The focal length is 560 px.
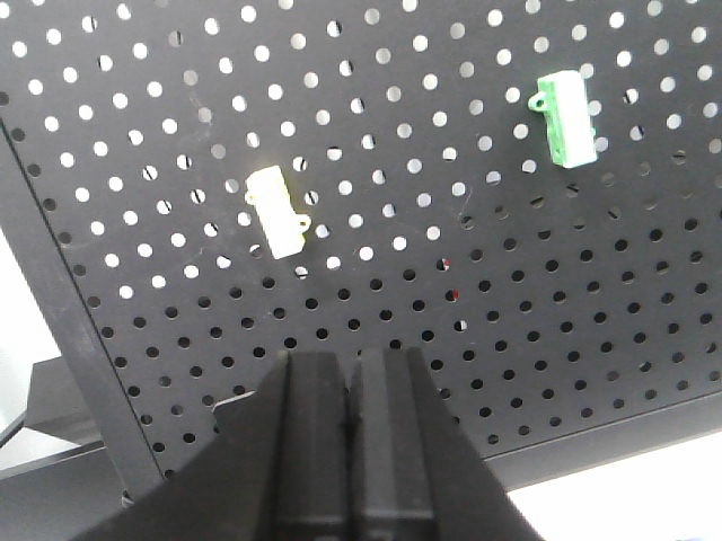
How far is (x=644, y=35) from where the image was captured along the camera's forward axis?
0.761 ft

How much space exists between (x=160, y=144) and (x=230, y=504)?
19.9 cm

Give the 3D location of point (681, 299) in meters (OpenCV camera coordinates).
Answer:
(0.154, 0.025, 0.260)

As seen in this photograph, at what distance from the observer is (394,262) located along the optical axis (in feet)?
0.829

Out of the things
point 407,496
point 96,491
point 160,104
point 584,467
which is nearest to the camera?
point 407,496

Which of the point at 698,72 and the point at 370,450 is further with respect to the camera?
the point at 698,72

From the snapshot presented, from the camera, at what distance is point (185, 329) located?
25.9 centimetres

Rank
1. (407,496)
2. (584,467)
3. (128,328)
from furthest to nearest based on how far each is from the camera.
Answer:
(584,467) > (128,328) > (407,496)

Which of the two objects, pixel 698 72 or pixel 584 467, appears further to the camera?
pixel 584 467

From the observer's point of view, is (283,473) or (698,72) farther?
(698,72)

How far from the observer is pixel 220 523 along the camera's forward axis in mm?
62

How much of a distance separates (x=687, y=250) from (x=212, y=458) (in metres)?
0.248

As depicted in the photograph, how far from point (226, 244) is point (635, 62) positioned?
0.191 meters

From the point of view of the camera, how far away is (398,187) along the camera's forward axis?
0.244 m

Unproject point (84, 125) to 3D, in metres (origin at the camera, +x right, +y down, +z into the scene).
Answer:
(-0.111, -0.051, 0.236)

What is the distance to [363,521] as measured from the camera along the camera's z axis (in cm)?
7.0

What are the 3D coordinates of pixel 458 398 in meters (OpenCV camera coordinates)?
(0.053, 0.074, 0.270)

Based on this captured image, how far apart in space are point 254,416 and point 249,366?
182mm

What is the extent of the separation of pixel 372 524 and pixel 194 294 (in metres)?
0.200

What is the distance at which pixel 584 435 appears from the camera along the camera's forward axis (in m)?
0.276

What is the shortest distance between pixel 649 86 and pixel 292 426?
0.223m

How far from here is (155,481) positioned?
10.96 inches

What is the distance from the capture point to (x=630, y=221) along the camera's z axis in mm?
250
